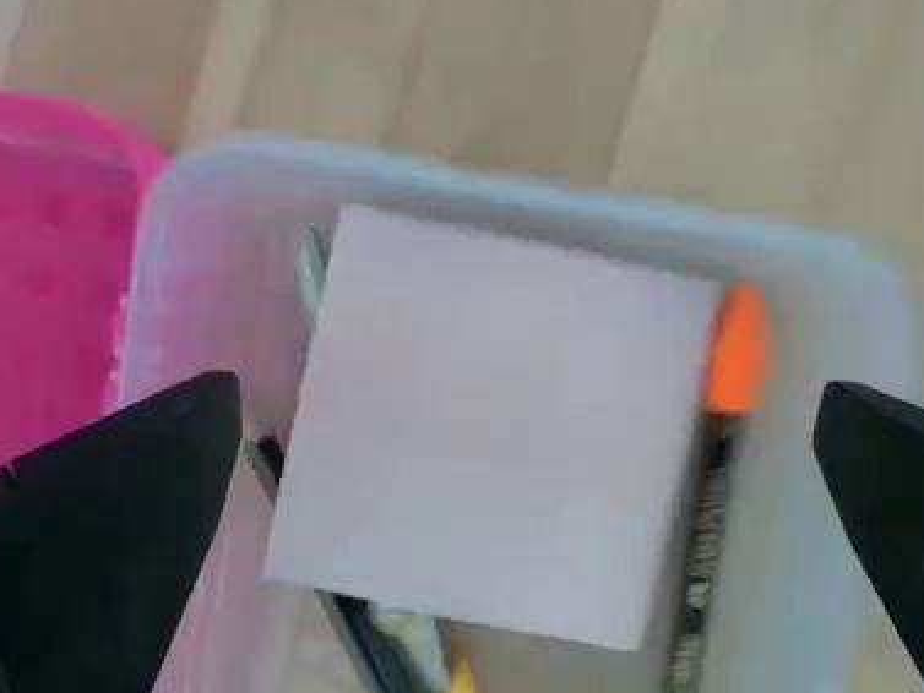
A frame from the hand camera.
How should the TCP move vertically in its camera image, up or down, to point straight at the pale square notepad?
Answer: Down
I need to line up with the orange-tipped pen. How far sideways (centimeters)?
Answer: 4.4 centimeters to the right
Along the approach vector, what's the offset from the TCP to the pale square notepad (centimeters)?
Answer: About 4.1 centimeters
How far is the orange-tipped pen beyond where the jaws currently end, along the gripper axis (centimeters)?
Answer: About 4.2 centimeters
